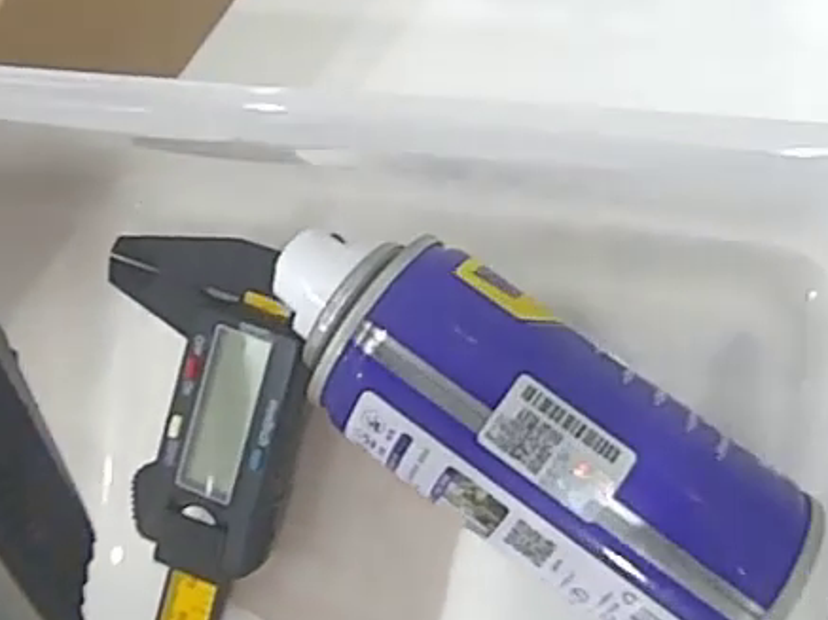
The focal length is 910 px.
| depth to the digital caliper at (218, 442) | 204mm. |
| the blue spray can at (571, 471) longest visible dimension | 115mm. |
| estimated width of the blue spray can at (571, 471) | 41mm. |
